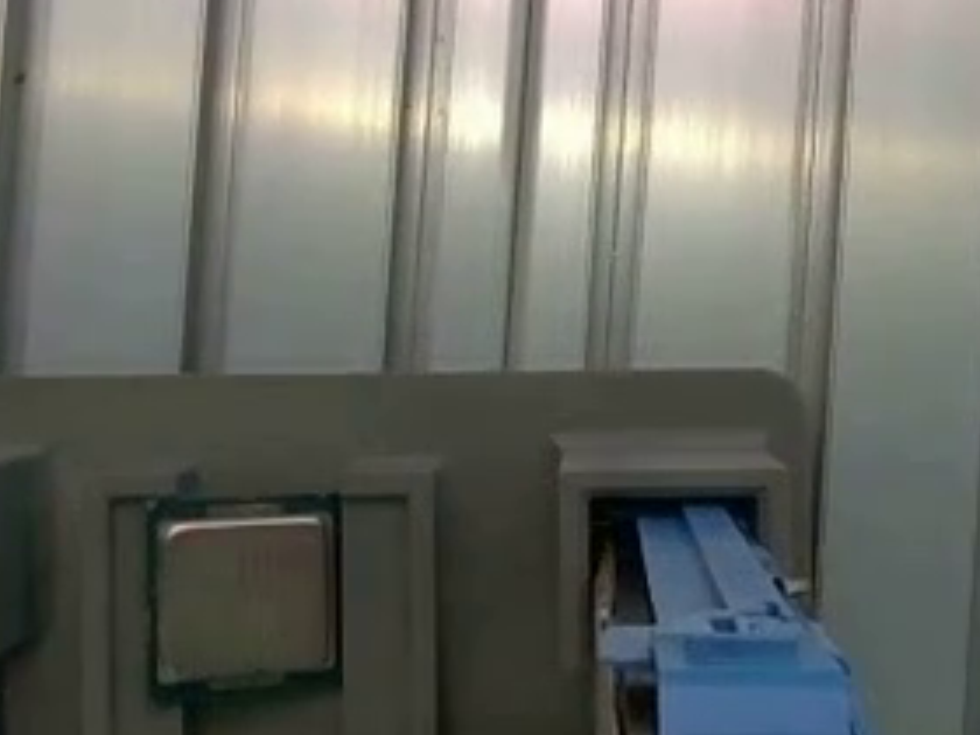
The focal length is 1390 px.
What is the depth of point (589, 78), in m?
0.28
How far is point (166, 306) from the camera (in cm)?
27.3
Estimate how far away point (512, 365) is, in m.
0.27
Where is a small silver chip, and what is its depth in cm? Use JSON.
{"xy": [243, 579], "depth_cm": 25.6}
